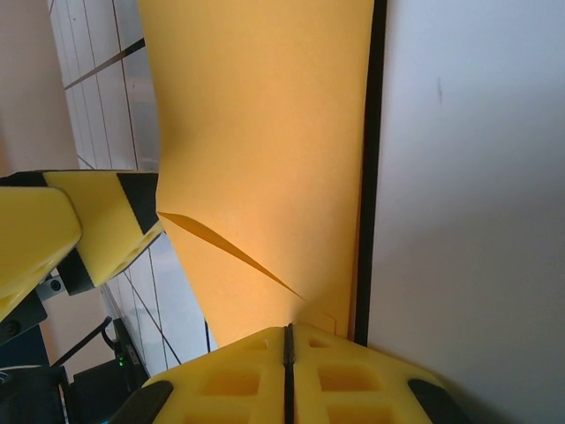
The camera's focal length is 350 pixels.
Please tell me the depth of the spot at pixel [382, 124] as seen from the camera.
The depth is 6.4 cm.
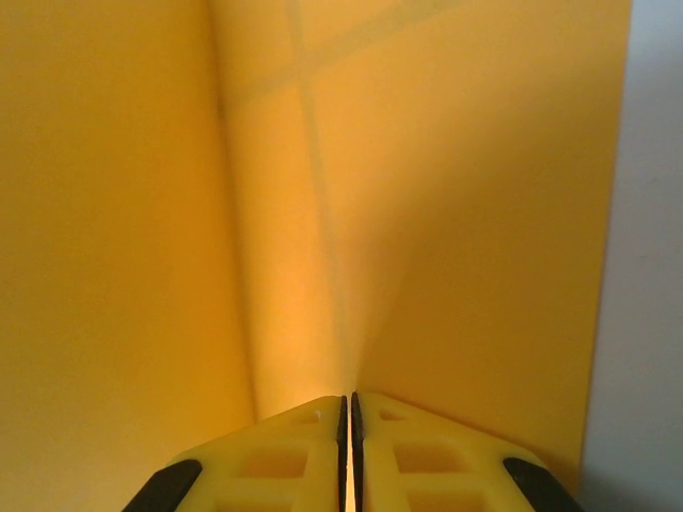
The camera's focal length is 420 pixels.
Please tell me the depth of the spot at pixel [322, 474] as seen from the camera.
The depth is 6.0 cm.
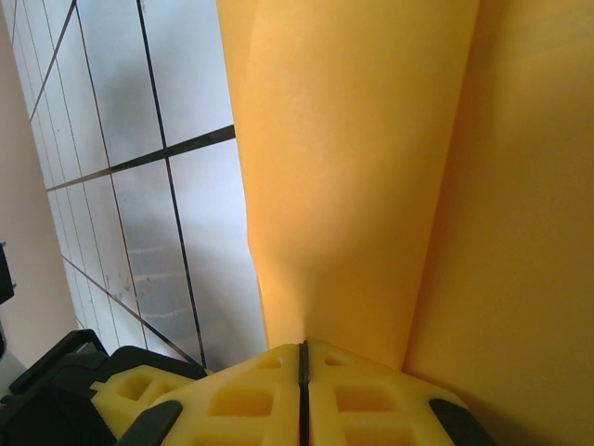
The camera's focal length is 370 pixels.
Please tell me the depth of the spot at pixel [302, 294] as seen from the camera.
The depth is 9.3 cm.
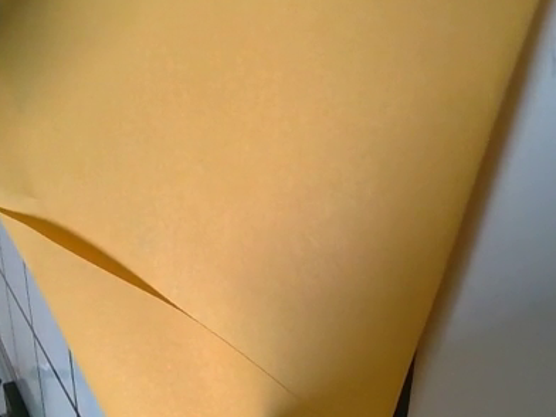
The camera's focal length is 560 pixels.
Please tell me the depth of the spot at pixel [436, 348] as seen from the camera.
The depth is 7.1 cm.
